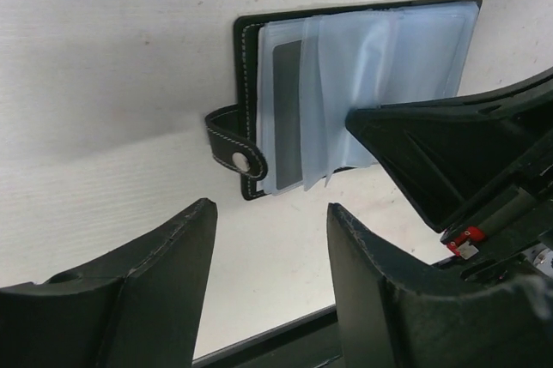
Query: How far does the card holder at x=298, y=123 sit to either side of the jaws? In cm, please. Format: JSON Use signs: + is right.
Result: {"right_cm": 1.3}
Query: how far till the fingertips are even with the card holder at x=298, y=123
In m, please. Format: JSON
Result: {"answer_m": 0.063}
